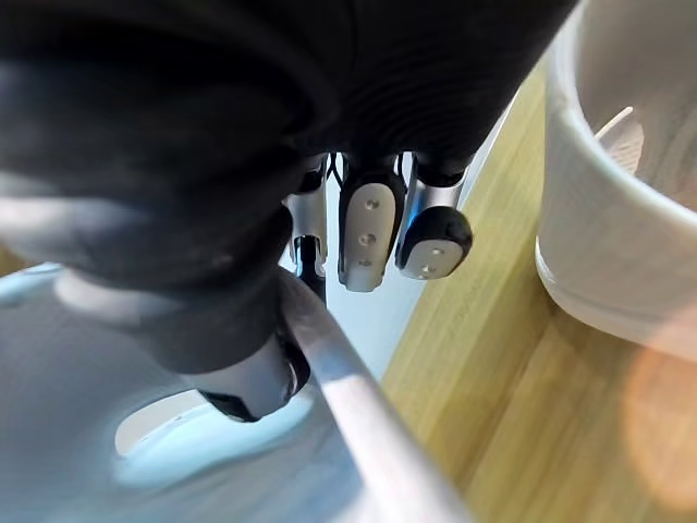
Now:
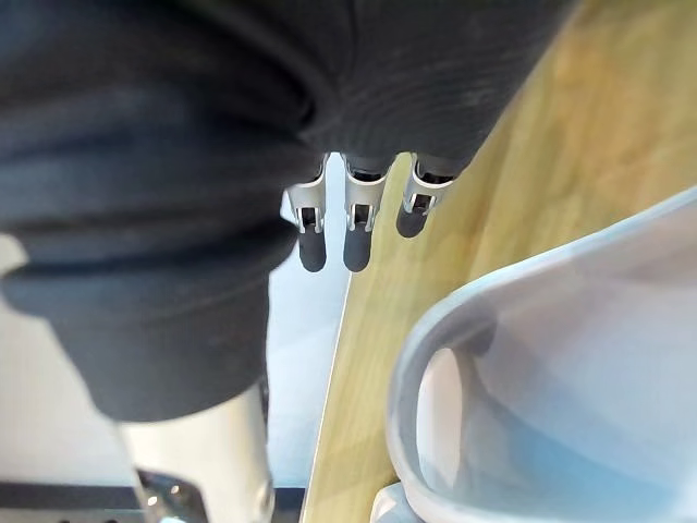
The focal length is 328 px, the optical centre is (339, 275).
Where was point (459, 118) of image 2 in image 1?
on the gripper
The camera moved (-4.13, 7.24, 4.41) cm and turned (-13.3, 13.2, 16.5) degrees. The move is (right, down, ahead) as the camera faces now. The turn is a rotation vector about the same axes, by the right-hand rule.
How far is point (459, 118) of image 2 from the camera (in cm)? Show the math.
In image 1: it moves with the camera, so can't triangulate
Depth by eye ≈ 6.6 cm
